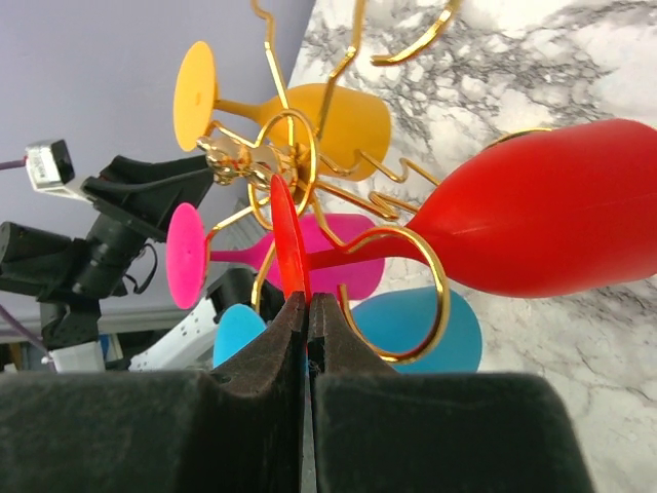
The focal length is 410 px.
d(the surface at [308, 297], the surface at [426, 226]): 7 centimeters.
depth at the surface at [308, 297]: 14 centimeters.
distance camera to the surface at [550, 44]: 39 centimeters.
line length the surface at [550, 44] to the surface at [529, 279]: 33 centimeters.
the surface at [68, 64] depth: 59 centimeters.
